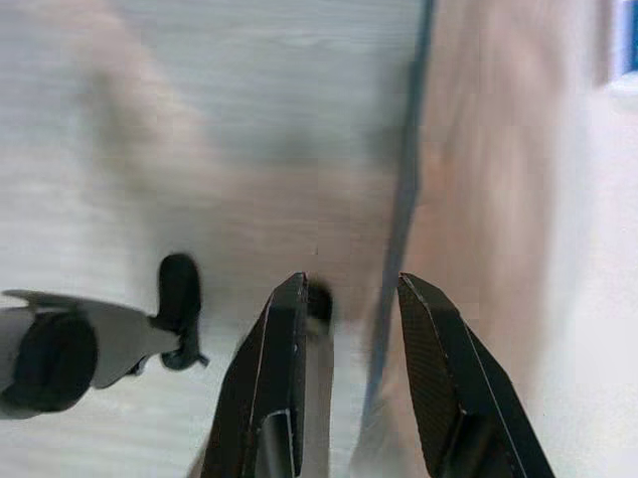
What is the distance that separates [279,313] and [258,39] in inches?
26.09

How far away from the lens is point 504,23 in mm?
295

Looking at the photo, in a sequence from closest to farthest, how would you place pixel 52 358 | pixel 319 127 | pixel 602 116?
pixel 602 116 → pixel 52 358 → pixel 319 127

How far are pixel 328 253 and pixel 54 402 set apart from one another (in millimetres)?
421

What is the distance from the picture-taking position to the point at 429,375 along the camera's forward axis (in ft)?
0.273

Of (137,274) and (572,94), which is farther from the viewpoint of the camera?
(137,274)

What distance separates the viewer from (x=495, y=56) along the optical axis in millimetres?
304

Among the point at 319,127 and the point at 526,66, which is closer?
the point at 526,66

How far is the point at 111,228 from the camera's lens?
26.34 inches

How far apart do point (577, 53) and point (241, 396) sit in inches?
10.93

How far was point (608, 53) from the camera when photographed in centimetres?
23.2

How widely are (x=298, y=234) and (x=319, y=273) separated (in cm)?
7.2

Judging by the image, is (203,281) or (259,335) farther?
(203,281)

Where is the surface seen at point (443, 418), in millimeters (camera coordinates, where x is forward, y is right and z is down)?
(75, 23, 33)

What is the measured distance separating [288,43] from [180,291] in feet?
1.433

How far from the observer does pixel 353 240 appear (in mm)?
670

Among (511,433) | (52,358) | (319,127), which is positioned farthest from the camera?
(319,127)

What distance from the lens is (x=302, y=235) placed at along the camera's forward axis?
2.192ft

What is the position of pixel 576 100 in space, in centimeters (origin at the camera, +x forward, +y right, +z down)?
(24.0, 15.3, -8.3)

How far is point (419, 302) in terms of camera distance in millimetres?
93

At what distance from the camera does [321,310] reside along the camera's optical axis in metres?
0.680

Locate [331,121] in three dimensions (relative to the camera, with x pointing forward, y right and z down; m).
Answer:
(0.660, 0.021, -0.192)

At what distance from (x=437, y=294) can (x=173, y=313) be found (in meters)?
0.616
